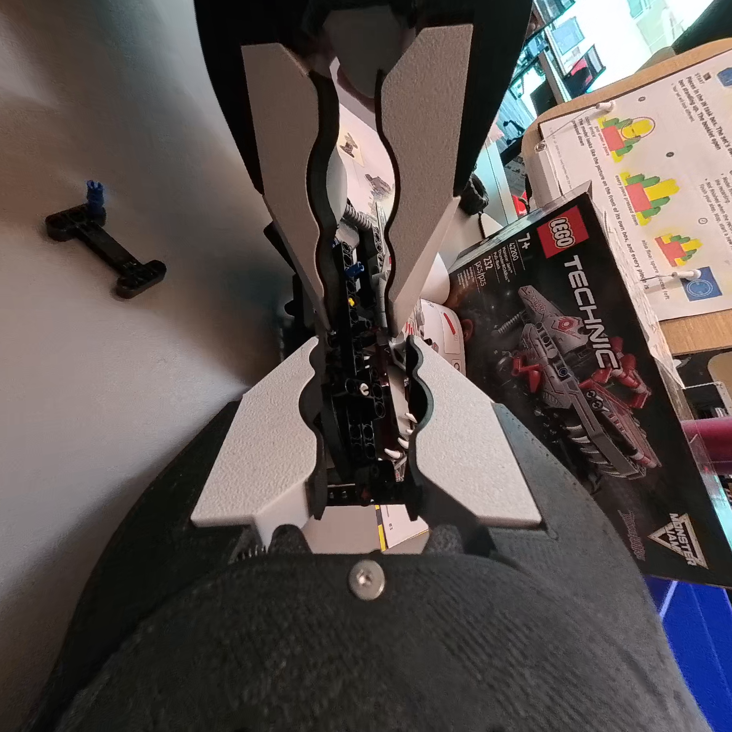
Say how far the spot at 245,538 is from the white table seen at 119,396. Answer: approx 10.9 cm
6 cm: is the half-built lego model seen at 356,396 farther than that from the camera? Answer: Yes.
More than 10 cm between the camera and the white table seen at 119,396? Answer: Yes.
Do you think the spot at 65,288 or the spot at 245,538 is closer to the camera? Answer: The spot at 245,538, I think.
